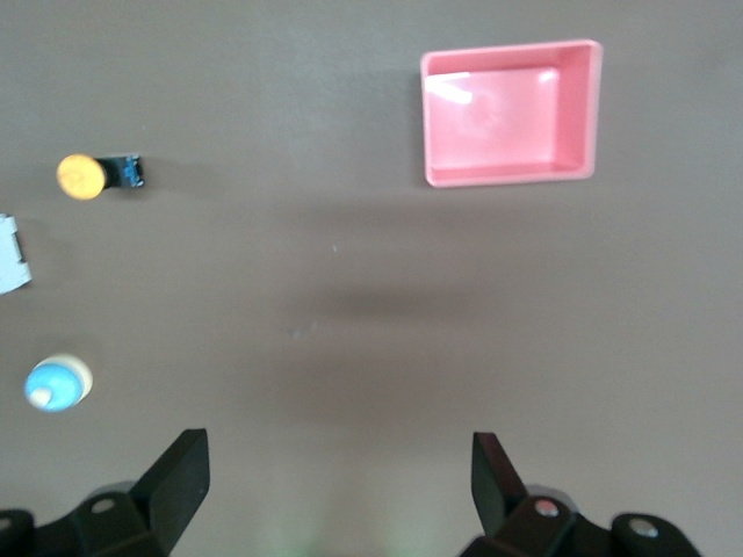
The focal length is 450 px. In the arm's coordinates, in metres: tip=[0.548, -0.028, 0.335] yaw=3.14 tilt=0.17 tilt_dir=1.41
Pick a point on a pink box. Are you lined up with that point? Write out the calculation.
Pink box: pixel (509, 110)
Going straight down, the gripper lands at: (369, 248)
Error right in the picture ≈ 0.141 m
Error up in the picture ≈ 0.140 m
Picture right, in the arm's axes = (cos(yaw), sin(yaw)) = (cos(3.14), sin(3.14)) = (-1.000, 0.002)
Picture up, in the arm's axes = (-sin(yaw), cos(yaw)) = (-0.002, -1.000)
Move = error right × picture right + error up × picture up = 0.141 × (-1.000, 0.002) + 0.140 × (-0.002, -1.000) = (-0.141, -0.140) m
Target = tip + move = (0.548, -0.028) + (-0.141, -0.140) = (0.407, -0.168) m
Distance to move = √((-0.141)² + (-0.140)²) = 0.199 m
Lined up (within 0.02 m)? 0.199 ≥ 0.02, so no
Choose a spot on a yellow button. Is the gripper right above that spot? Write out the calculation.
Yellow button: pixel (81, 174)
Going straight down, the gripper lands at: (369, 248)
Error right in the picture ≈ -0.252 m
Error up in the picture ≈ 0.087 m
Picture right, in the arm's axes = (cos(yaw), sin(yaw)) = (cos(3.14), sin(3.14)) = (-1.000, 0.002)
Picture up, in the arm's axes = (-sin(yaw), cos(yaw)) = (-0.002, -1.000)
Move = error right × picture right + error up × picture up = -0.252 × (-1.000, 0.002) + 0.087 × (-0.002, -1.000) = (0.252, -0.088) m
Target = tip + move = (0.548, -0.028) + (0.252, -0.088) = (0.800, -0.116) m
Distance to move = √(0.252² + (-0.088)²) = 0.267 m
Lined up (within 0.02 m)? 0.267 ≥ 0.02, so no
